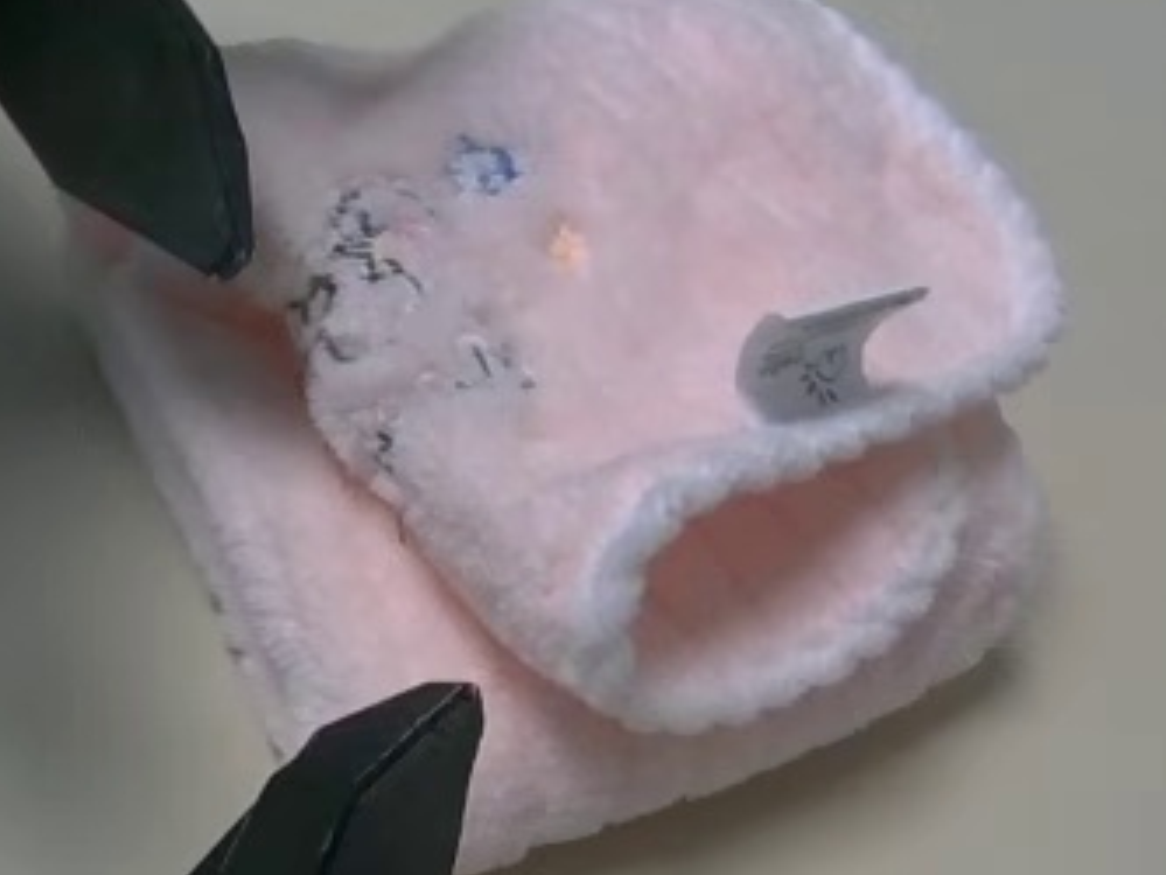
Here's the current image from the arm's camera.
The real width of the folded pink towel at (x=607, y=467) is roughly 15 cm.
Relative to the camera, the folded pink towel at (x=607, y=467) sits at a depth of 19 cm.
